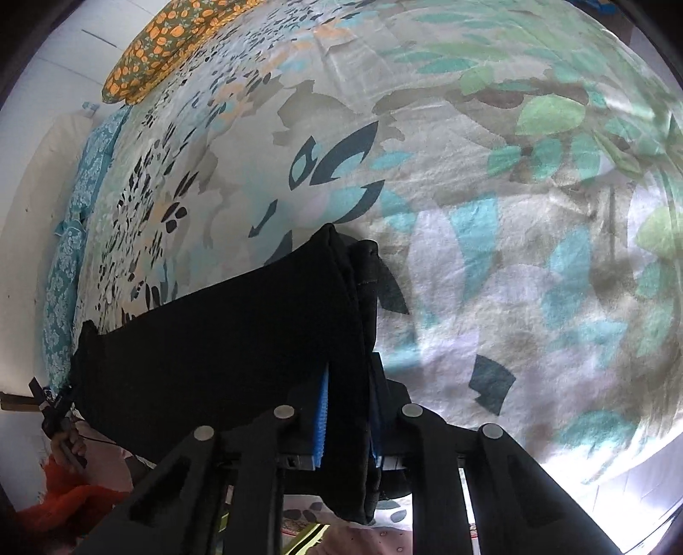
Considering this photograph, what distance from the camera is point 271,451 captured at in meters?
0.061

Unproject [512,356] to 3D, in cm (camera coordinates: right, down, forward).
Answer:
(7.5, 2.8, 9.9)

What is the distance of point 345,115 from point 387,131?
41 millimetres

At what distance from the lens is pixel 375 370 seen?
0.339ft

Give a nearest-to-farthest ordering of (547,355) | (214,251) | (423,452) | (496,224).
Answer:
(423,452)
(547,355)
(496,224)
(214,251)

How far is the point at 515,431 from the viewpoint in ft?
0.293

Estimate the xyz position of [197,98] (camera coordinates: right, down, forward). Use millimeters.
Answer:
(-258, -338, 306)

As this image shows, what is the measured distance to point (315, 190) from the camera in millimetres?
161

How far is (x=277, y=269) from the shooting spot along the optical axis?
5.61 inches

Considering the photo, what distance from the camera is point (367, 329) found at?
12.2cm

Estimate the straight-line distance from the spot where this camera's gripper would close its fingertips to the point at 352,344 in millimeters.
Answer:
21

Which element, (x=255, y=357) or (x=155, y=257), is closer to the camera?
(x=255, y=357)

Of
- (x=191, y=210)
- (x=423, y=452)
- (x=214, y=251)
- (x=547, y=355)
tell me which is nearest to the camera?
(x=423, y=452)

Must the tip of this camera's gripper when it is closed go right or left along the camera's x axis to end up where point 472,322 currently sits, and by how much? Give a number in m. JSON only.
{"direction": "right", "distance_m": 0.057}

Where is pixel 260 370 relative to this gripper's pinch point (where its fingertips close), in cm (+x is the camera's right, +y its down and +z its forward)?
(-4.9, 0.7, 0.9)

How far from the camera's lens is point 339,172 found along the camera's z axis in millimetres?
156

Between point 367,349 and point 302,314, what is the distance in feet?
0.124

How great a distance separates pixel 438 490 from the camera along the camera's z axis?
47 mm

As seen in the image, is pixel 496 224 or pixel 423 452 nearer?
pixel 423 452

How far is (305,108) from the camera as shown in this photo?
178 millimetres

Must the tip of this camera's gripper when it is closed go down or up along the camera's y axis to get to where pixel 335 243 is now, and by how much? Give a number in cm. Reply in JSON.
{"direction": "up", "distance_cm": 6.1}

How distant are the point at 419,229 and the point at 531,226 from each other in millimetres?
59

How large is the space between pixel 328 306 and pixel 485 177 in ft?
0.348

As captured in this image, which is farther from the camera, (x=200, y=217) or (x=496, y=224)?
(x=200, y=217)

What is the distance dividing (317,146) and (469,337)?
157mm

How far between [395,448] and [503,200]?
0.121 metres

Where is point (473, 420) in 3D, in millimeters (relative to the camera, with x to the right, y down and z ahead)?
(59, 58, 101)
